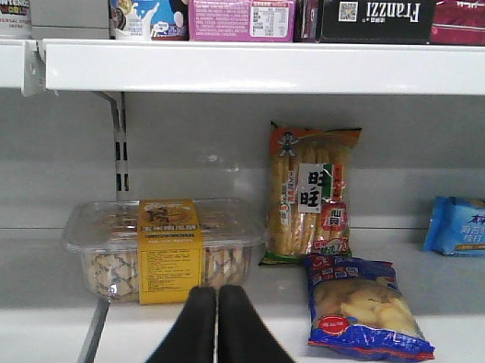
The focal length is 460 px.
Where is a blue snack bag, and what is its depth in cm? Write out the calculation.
Pixel: (468, 227)
Endpoints: (466, 255), (469, 197)
Span in the image = √((469 - 466)² + (255 - 197)²) = 58 px
Actual span ≈ 8.9 cm
Depth = focal length × actual span / span in the image = 460 × 8.9 / 58 = 70.6 cm
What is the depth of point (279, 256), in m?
0.663
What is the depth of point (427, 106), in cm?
69.3
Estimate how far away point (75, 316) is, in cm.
53.5
